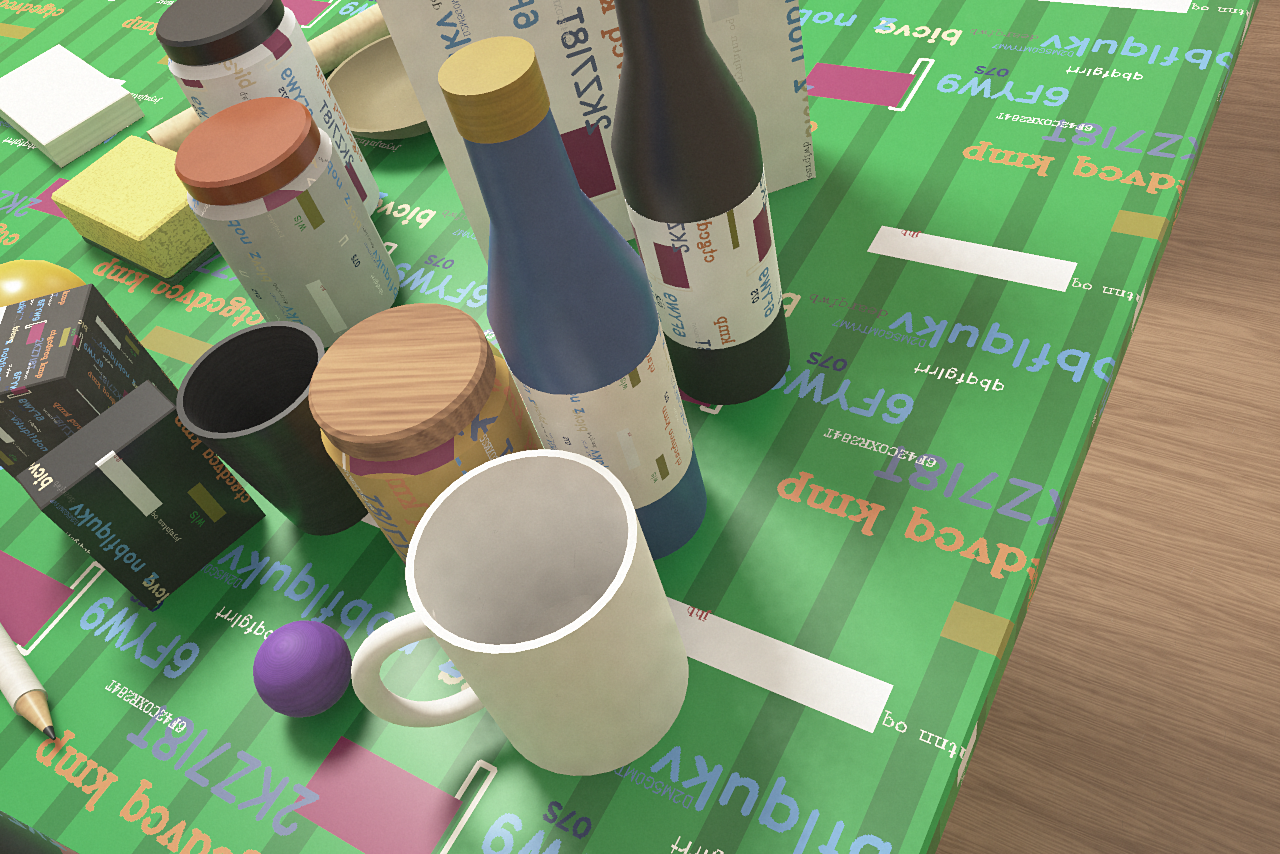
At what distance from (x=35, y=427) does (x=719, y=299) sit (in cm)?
33.0

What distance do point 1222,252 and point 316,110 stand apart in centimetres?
161.2

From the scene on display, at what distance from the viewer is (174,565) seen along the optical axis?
0.511 m

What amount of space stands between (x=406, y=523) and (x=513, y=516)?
0.047 m

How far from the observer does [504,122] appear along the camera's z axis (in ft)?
1.043

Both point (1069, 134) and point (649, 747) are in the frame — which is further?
point (1069, 134)

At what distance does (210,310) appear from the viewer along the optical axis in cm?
65.4

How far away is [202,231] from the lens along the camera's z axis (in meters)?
0.677

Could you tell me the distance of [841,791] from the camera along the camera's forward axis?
0.394 meters

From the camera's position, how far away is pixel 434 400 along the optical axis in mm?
398

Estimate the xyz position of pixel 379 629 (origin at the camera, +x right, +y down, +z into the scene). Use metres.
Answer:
(-0.090, 0.070, 0.374)

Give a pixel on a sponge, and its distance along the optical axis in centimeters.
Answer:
(137,211), 66.5 centimeters

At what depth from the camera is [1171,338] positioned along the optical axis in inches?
65.56

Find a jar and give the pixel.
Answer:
(415, 410)

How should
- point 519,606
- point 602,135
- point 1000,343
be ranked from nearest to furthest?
1. point 519,606
2. point 1000,343
3. point 602,135

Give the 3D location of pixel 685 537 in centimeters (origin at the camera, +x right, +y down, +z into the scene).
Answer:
(2.0, 4.9, 47.3)

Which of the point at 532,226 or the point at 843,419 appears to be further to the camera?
the point at 843,419

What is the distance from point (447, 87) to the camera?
0.316m

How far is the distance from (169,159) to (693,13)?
0.447 m
